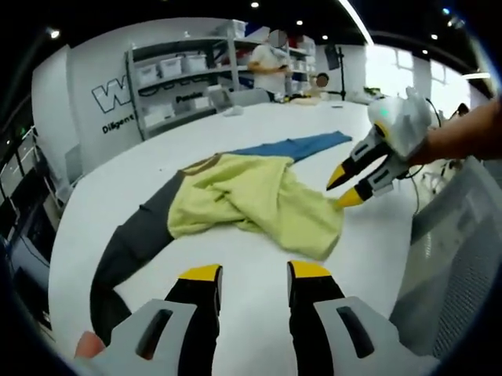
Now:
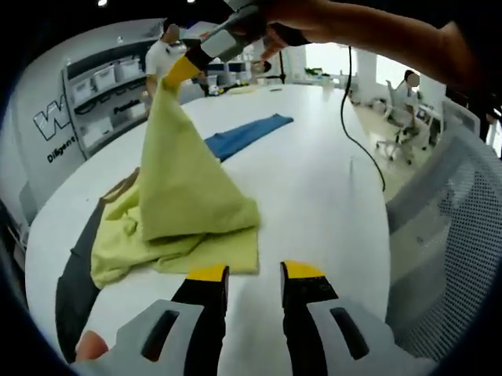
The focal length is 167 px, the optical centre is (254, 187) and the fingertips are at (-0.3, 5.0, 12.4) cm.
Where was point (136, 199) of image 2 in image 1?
[222, 176]
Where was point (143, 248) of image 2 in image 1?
[231, 211]
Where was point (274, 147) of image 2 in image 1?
[334, 161]
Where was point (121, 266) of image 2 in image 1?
[206, 221]
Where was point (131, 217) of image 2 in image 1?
[218, 188]
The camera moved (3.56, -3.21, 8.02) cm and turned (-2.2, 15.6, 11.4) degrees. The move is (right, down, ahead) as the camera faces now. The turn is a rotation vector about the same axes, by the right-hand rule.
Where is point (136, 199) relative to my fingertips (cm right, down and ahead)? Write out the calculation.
Match in image 1: (222, 176)
Lens distortion: too large to triangulate
Depth ≈ 23.2 cm
Right of the camera ≈ -20.0 cm
Down from the camera ≈ 2.0 cm
Offset = (right, down, depth) - fingertips = (-20.0, 2.0, 23.2) - (-0.3, 5.0, 12.4) = (-19.7, -3.0, 10.8) cm
Between the fingers? no
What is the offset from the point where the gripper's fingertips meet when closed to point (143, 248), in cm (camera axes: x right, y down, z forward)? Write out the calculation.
Match in image 1: (231, 211)
Lens distortion: too large to triangulate
Depth ≈ 15.2 cm
Right of the camera ≈ -12.8 cm
Down from the camera ≈ 7.0 cm
Offset = (right, down, depth) - fingertips = (-12.8, 7.0, 15.2) - (-0.3, 5.0, 12.4) = (-12.5, 2.0, 2.8) cm
Between the fingers? no
